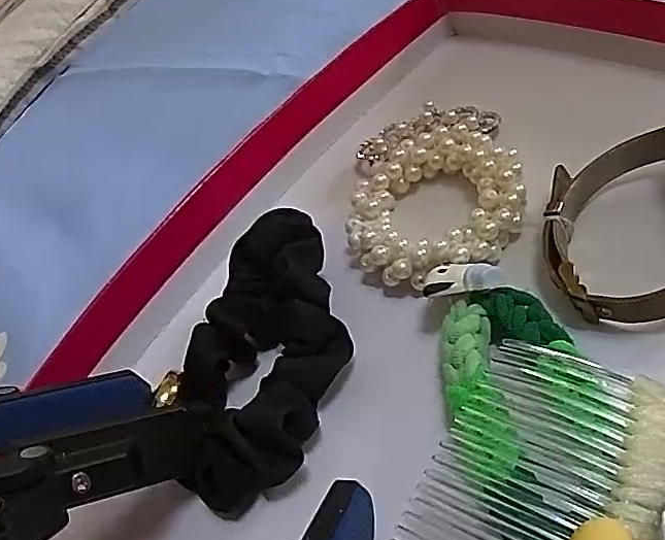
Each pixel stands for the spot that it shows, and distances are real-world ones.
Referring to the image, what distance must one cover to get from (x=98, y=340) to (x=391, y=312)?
10.4 centimetres

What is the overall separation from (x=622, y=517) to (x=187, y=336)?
155 millimetres

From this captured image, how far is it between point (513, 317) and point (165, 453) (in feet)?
0.310

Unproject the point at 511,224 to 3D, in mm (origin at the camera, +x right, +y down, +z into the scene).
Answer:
(50, -13, 174)

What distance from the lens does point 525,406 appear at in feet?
0.439

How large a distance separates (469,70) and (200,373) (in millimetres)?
154

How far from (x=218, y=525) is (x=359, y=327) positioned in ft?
0.230

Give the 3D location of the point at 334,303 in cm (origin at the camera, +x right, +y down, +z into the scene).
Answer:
(0.1, 1.0, 19.5)

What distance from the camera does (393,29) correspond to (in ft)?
0.824

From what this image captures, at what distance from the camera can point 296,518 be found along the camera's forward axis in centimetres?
15.6

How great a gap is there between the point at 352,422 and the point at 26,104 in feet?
1.598

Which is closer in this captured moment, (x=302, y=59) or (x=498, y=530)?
(x=498, y=530)

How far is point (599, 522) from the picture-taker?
104mm

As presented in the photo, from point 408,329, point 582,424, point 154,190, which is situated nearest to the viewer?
point 582,424

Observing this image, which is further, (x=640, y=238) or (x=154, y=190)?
(x=154, y=190)

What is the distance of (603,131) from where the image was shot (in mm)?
190

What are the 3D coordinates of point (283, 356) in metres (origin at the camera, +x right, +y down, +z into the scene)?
(-0.014, 0.023, 0.172)

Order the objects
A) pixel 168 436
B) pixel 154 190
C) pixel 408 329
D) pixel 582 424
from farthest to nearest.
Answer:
pixel 154 190 > pixel 408 329 > pixel 168 436 > pixel 582 424

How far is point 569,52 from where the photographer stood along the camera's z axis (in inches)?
8.76

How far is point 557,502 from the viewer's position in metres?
0.117

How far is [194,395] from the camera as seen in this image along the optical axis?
179 millimetres

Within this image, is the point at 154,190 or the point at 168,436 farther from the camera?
the point at 154,190

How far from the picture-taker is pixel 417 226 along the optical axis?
0.648ft
